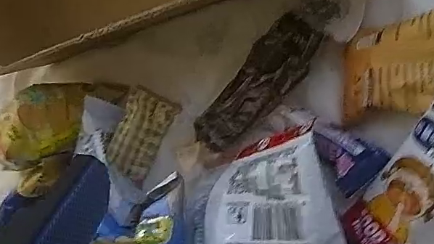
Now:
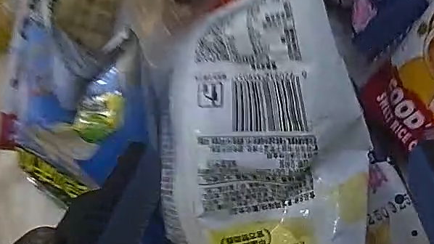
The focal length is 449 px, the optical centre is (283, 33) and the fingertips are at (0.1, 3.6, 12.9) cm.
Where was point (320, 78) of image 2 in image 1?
[313, 206]
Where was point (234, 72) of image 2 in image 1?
[255, 200]
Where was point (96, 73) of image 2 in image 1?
[148, 201]
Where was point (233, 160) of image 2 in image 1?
out of view
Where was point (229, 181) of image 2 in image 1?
out of view
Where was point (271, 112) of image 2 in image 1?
[279, 228]
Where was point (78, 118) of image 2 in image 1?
[137, 234]
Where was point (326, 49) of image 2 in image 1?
[318, 187]
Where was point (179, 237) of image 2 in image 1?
out of view
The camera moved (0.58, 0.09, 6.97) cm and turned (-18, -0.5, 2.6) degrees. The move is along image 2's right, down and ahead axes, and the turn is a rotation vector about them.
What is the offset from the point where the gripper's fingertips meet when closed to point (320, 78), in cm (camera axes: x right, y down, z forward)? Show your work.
Same point in image 1: (313, 206)
Lens distortion: too large to triangulate
Depth ≈ 12.3 cm
Right of the camera = (x - centre x) × depth / focal length = (320 - 283) × 12.3 / 449 = 1.0 cm
Down from the camera = (y - centre y) × depth / focal length = (78 - 33) × 12.3 / 449 = 1.2 cm
Offset = (right, down, depth) - fingertips = (1.0, 1.2, 12.3) - (0.1, 3.6, 12.9) = (0.9, -2.4, -0.6) cm
Between the fingers? no
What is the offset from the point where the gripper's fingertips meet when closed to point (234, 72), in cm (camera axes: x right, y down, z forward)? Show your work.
Same point in image 1: (255, 200)
Lens distortion: too large to triangulate
Depth ≈ 13.8 cm
Right of the camera = (x - centre x) × depth / focal length = (234 - 283) × 13.8 / 449 = -1.5 cm
Down from the camera = (y - centre y) × depth / focal length = (72 - 33) × 13.8 / 449 = 1.2 cm
Offset = (right, down, depth) - fingertips = (-1.5, 1.2, 13.8) - (0.1, 3.6, 12.9) = (-1.6, -2.4, 0.9) cm
Between the fingers? no
